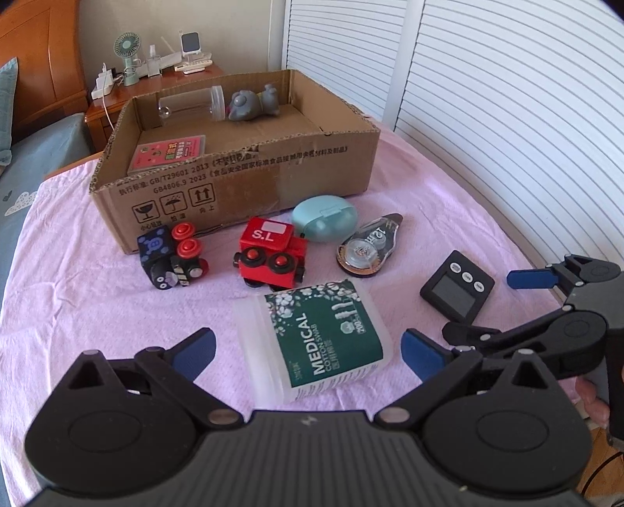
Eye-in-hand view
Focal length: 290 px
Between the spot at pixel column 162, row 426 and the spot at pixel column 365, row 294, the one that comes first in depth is the spot at pixel column 162, row 426.
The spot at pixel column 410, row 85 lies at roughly 538 mm from the camera.
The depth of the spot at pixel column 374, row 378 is 181 mm.
